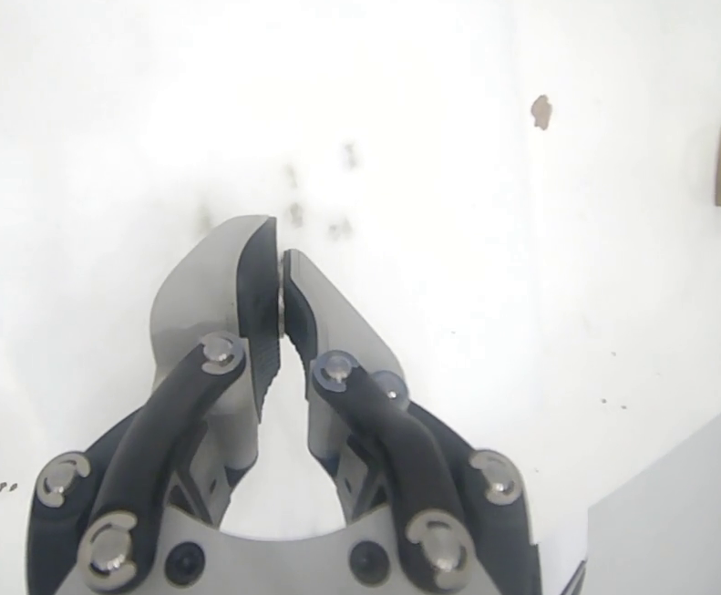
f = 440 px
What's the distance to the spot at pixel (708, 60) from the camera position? The depth is 9.0 in.
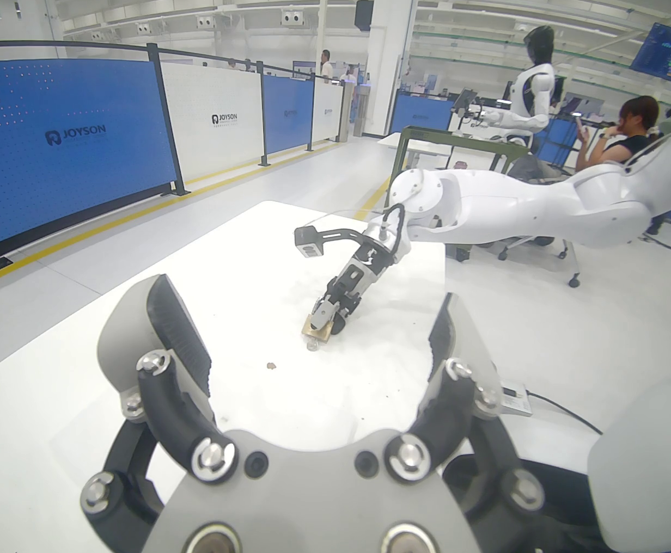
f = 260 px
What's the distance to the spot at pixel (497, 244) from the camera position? The depth is 86.3 in.
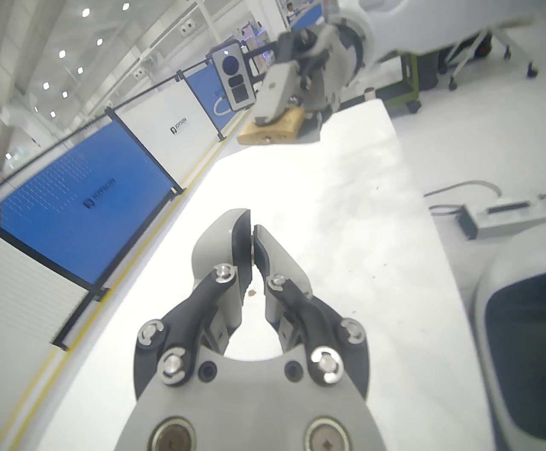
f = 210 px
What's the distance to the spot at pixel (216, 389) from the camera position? The depth is 2.2 in.
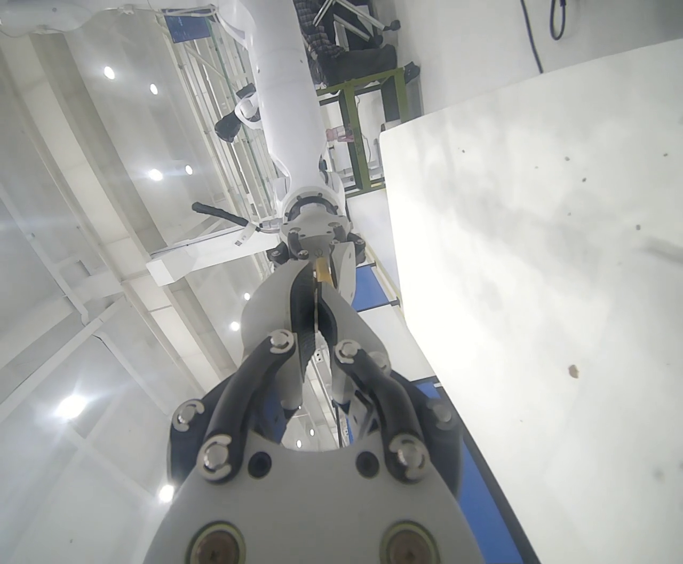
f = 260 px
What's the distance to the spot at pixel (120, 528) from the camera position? The depth is 90.5 in.
